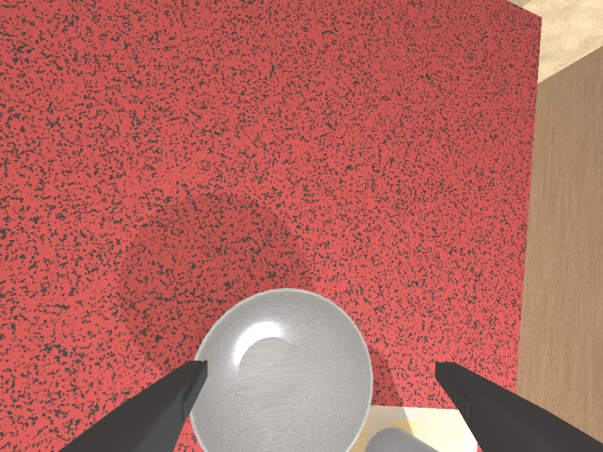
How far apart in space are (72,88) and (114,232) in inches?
6.90

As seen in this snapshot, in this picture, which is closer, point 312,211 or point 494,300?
point 312,211

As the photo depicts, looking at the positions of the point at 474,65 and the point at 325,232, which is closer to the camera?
the point at 325,232

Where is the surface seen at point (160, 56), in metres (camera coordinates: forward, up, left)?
(0.491, 0.213, 0.177)

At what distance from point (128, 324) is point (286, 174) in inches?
10.22

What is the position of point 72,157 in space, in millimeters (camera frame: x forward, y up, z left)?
(442, 77, 259)

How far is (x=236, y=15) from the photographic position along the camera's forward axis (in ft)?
1.741

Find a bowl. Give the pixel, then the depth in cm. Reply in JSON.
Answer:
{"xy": [283, 377], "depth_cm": 46.7}

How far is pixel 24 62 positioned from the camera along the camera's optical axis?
0.444m

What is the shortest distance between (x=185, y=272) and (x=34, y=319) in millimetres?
157

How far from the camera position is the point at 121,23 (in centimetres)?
48.3

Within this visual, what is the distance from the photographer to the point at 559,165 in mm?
1654

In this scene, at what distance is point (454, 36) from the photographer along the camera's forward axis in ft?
2.095

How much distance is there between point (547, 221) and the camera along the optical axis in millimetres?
1585

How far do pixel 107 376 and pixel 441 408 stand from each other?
41.8 centimetres

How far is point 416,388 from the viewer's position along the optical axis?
0.520 m

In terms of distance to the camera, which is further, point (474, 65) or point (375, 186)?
point (474, 65)

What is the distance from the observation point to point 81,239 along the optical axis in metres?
0.432
